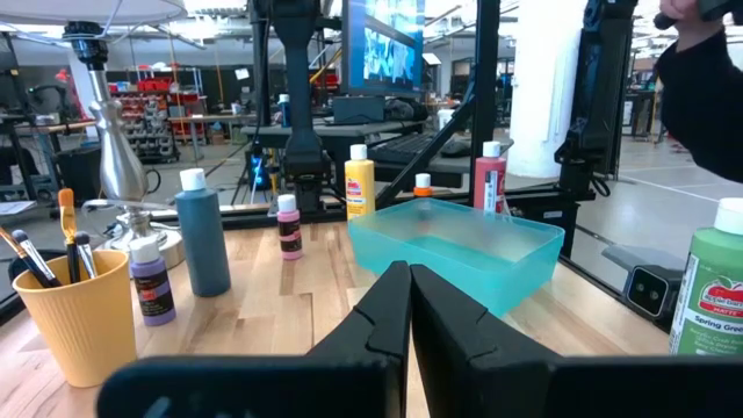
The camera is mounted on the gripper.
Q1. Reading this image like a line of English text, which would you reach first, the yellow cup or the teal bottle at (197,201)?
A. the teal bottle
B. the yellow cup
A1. B

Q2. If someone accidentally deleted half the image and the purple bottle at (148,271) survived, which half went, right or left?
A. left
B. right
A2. B

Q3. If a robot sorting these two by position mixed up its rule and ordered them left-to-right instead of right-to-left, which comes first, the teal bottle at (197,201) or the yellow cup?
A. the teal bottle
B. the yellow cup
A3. B

